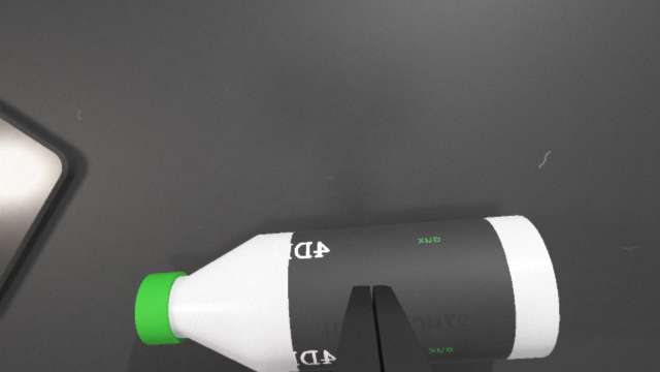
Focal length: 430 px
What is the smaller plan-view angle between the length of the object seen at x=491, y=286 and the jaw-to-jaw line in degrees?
4

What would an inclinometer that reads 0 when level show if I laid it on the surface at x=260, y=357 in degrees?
28

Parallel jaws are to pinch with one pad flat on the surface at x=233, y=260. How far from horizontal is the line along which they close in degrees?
27

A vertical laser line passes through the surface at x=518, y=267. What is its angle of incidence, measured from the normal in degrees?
30

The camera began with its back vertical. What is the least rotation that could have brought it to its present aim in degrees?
86

